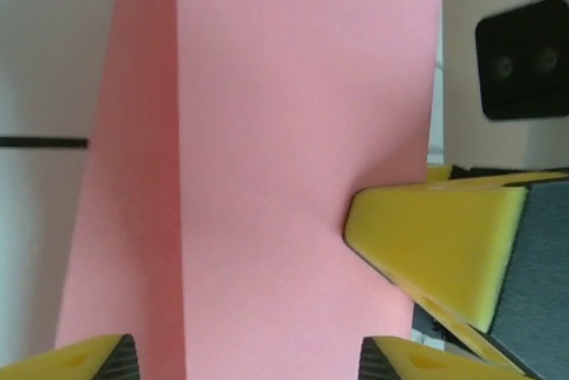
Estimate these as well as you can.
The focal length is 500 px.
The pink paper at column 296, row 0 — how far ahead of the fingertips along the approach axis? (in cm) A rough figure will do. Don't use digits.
Seven centimetres
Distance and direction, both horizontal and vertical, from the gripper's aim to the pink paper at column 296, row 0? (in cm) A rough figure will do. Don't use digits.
One centimetre to the right, six centimetres up
